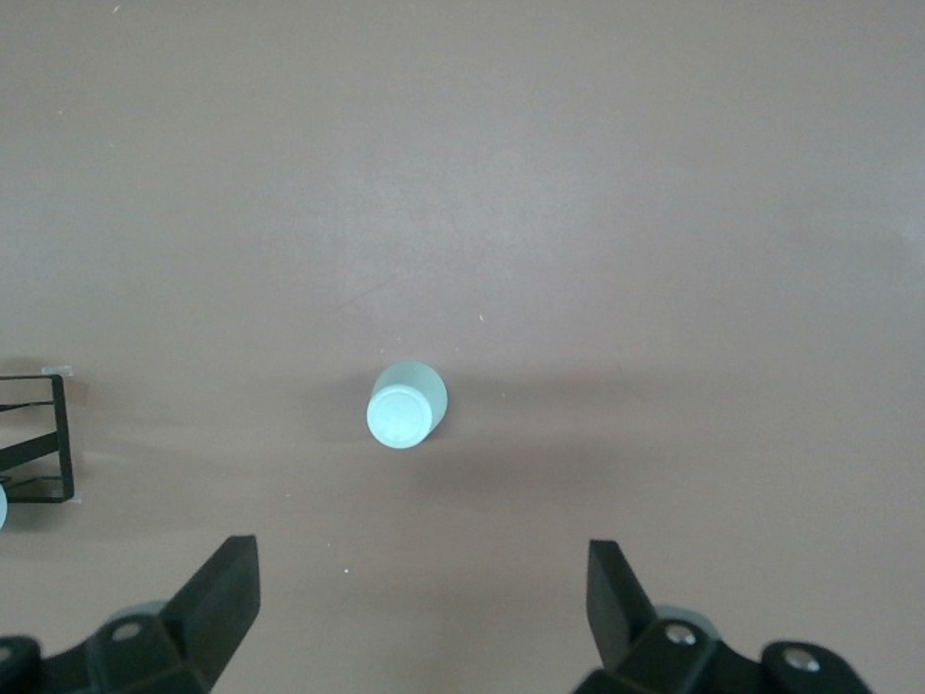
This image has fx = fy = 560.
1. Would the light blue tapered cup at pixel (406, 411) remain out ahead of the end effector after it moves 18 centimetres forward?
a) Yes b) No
a) Yes
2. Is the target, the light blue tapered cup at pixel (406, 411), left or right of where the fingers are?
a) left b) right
a) left
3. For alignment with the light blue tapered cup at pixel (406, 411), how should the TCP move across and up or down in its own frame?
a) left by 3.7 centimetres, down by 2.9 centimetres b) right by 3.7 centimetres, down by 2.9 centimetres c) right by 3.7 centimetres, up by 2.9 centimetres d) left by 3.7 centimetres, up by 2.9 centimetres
a) left by 3.7 centimetres, down by 2.9 centimetres
